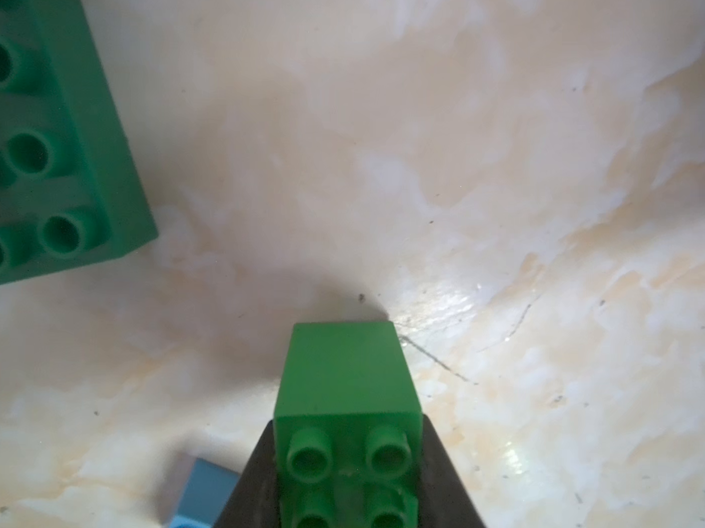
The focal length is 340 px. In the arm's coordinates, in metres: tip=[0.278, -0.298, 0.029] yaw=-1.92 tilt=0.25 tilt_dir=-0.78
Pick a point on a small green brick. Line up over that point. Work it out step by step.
Small green brick: at (345, 372)
Going straight down, the gripper lands at: (340, 441)
Error right in the picture ≈ 0.000 m
Error up in the picture ≈ 0.026 m
Picture right, in the arm's axes = (cos(yaw), sin(yaw)) = (cos(-1.92), sin(-1.92)) = (-0.342, -0.940)
Picture up, in the arm's axes = (-sin(yaw), cos(yaw)) = (0.940, -0.342)
Move = error right × picture right + error up × picture up = 0.000 × (-0.342, -0.940) + 0.026 × (0.940, -0.342) = (0.024, -0.009) m
New position = tip + move = (0.278, -0.298) + (0.024, -0.009) = (0.302, -0.307) m
Length of the move = √(0.024² + (-0.009)²) = 0.026 m
Already lined up (within 0.02 m)? 0.026 ≥ 0.02, so no
